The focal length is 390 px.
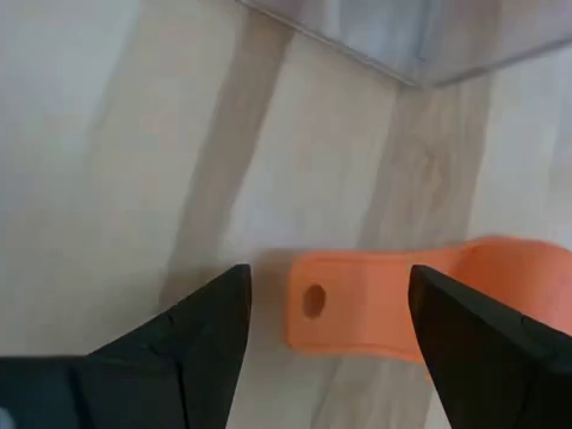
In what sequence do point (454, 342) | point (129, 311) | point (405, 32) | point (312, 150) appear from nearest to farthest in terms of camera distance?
point (454, 342)
point (129, 311)
point (312, 150)
point (405, 32)

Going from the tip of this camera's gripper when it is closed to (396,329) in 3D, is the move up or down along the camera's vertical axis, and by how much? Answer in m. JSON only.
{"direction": "down", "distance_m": 0.019}

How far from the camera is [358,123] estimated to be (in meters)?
0.135

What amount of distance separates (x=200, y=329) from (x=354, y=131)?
0.297 feet

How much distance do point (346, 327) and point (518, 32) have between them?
0.159 meters

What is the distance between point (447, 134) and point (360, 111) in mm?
41

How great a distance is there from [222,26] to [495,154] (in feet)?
0.397

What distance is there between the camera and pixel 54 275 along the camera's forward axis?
0.314 ft

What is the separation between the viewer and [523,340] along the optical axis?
0.063 meters

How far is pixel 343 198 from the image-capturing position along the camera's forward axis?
0.426 ft

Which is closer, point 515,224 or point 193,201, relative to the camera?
point 193,201

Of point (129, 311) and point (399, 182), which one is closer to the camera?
point (129, 311)

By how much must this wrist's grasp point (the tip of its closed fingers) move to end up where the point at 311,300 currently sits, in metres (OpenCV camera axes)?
(-0.006, 0.008, 0.010)

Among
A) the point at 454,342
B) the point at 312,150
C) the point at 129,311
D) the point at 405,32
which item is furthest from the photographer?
the point at 405,32

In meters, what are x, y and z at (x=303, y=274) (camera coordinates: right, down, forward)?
(0.005, 0.018, 0.117)

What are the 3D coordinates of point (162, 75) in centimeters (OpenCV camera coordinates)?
(-3.5, -3.9, 11.0)

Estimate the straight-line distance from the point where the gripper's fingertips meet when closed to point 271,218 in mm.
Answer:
27

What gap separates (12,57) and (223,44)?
0.179ft

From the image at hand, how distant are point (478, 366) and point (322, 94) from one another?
0.094m

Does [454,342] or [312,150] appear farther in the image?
[312,150]

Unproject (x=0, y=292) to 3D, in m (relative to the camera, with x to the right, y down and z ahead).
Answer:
(-0.067, 0.018, 0.091)

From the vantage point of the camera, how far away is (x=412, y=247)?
13.9 centimetres

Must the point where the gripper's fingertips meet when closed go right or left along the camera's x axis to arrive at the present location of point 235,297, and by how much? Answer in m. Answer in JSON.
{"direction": "left", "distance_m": 0.025}

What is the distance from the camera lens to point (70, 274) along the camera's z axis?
0.318 ft

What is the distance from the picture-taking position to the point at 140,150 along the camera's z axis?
0.348 feet

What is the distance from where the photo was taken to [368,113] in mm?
137

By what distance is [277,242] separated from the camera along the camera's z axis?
0.390 ft
